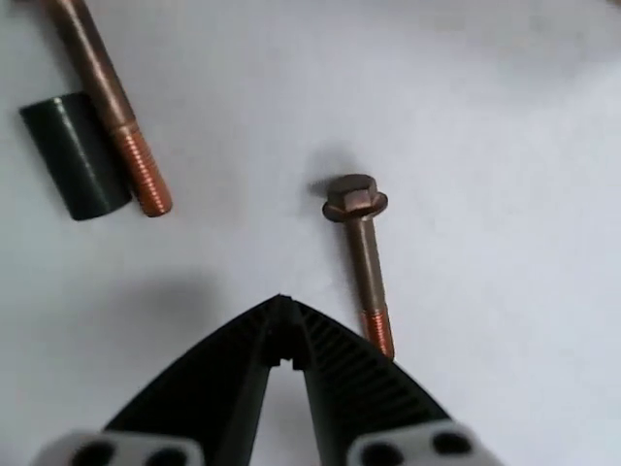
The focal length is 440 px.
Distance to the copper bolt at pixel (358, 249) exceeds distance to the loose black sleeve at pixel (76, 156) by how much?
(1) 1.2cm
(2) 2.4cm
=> 2
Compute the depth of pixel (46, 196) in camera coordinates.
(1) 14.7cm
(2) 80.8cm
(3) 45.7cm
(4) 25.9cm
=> 1
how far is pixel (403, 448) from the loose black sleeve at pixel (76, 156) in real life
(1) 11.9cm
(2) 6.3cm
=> 1
